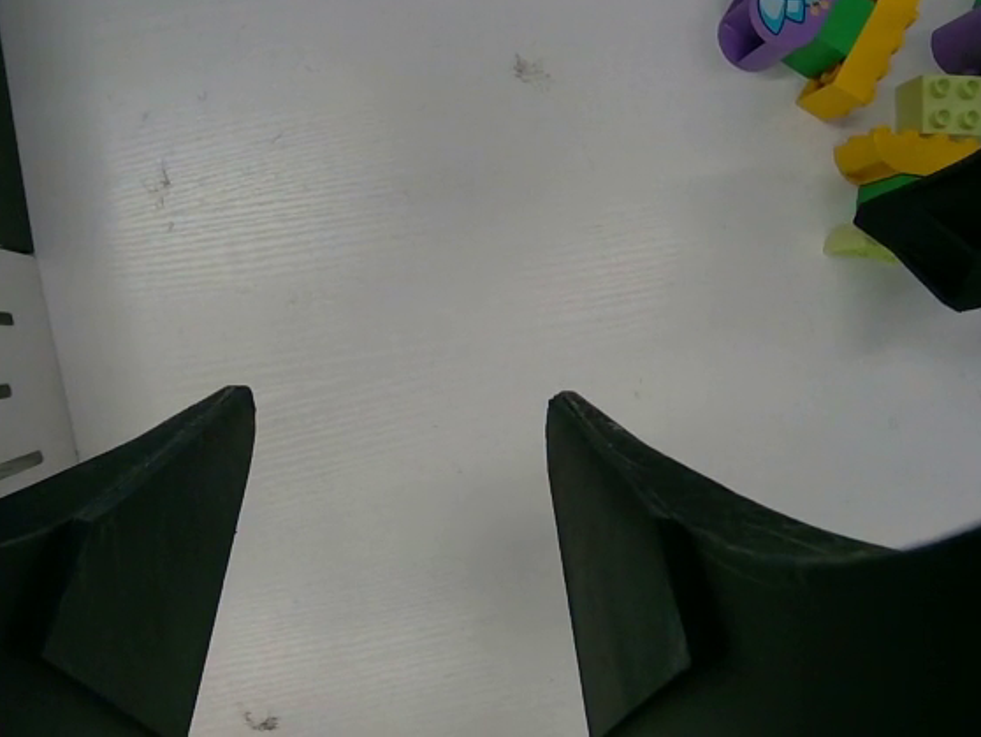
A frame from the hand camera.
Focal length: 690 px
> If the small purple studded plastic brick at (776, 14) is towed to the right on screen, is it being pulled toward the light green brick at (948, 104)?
Yes
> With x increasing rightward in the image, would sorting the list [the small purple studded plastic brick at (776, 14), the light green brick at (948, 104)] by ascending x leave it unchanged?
Yes
